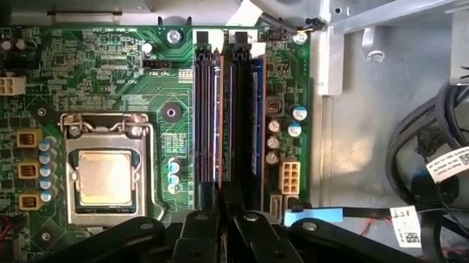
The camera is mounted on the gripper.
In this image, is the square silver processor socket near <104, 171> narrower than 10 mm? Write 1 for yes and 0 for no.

0

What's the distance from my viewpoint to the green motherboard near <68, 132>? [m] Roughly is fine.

0.19 m.

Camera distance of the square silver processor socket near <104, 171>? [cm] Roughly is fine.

19 cm.

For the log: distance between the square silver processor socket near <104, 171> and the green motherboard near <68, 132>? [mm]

30 mm.

